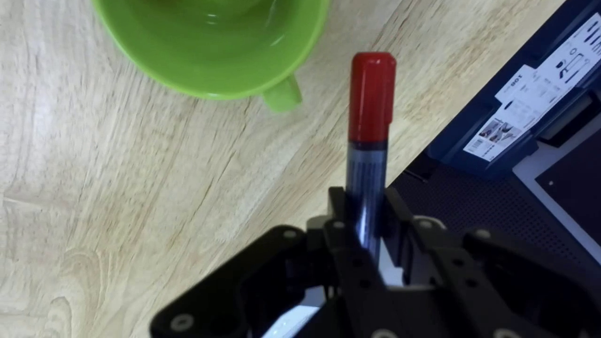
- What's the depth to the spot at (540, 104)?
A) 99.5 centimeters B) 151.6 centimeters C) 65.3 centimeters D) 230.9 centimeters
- C)
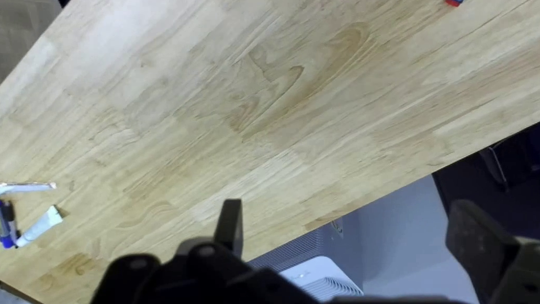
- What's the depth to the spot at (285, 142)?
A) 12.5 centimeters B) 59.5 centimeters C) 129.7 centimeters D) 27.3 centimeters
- B)
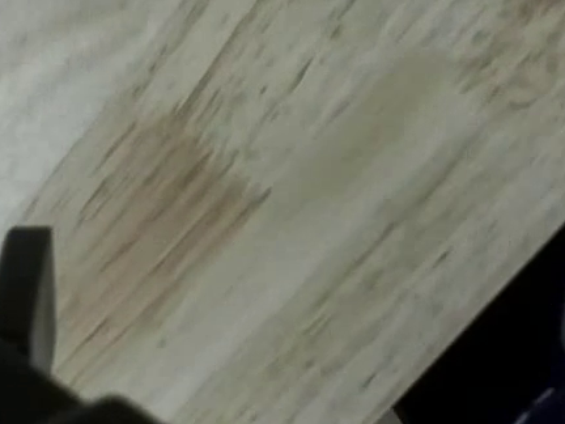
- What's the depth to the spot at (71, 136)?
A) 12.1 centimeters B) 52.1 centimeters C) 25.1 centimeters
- C)
